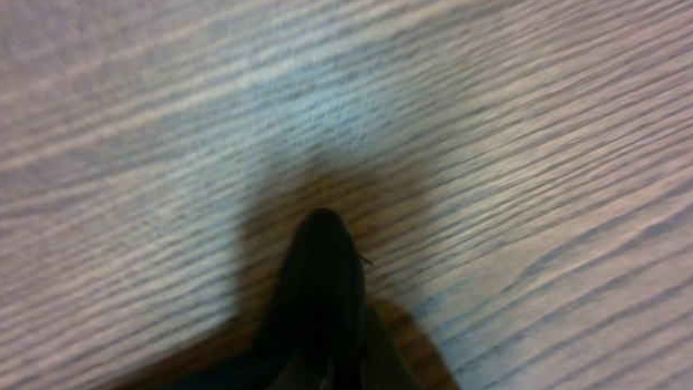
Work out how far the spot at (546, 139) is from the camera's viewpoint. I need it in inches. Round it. 5
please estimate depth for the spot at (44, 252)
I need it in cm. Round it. 12
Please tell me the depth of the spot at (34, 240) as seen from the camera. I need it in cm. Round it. 12
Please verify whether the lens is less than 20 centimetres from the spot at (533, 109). Yes.
